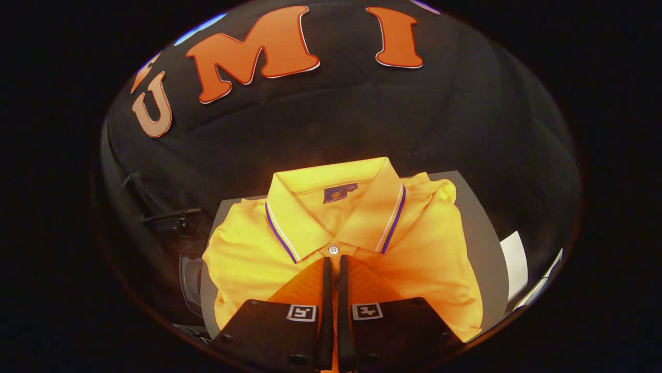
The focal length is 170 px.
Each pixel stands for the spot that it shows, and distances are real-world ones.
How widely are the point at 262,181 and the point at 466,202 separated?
2.299 feet

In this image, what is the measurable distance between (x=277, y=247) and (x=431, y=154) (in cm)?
77.1

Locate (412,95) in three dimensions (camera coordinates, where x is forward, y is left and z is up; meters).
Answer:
(0.448, -0.269, 0.374)

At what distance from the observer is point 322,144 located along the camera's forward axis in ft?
1.886

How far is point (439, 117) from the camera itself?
522mm

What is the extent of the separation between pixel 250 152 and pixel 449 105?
0.815 meters

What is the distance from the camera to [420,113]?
1.665ft

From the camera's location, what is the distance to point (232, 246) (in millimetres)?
157

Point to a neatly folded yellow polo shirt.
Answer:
[414,248]

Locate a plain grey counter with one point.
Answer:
(481,243)

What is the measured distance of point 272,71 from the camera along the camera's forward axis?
329 millimetres

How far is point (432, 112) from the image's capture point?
1.648ft

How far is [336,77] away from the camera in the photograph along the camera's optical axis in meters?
0.384

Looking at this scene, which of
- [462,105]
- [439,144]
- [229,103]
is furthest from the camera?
[439,144]

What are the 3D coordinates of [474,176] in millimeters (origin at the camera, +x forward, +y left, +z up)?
(820, -931, 91)

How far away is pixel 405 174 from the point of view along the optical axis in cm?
76.6

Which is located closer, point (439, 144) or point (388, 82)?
point (388, 82)

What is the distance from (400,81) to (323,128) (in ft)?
1.078

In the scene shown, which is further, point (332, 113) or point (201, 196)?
point (201, 196)
